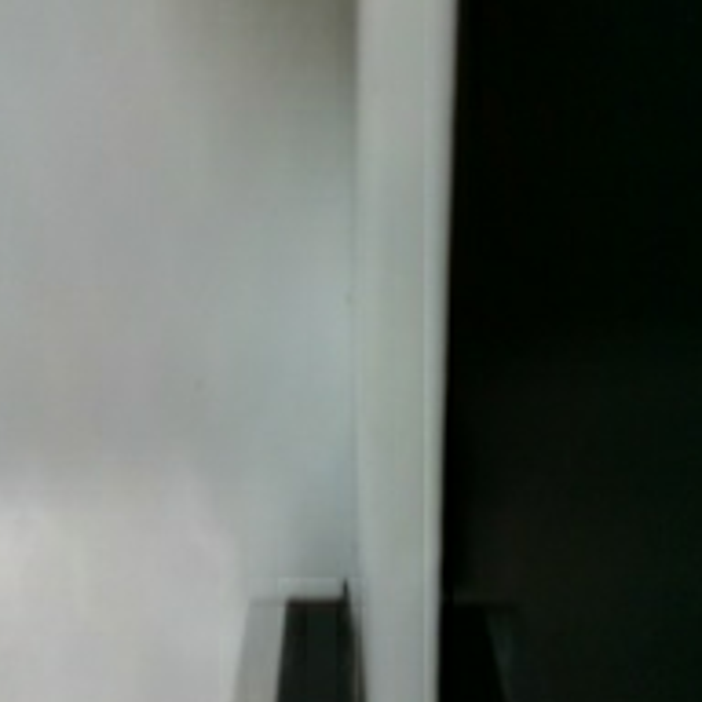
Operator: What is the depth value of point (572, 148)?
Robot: 8.1 cm
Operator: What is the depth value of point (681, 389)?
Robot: 9.0 cm
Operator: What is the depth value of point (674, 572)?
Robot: 9.6 cm
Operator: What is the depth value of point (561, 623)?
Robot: 9.7 cm
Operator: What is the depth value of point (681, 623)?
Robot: 9.8 cm
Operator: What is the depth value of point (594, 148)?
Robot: 8.1 cm
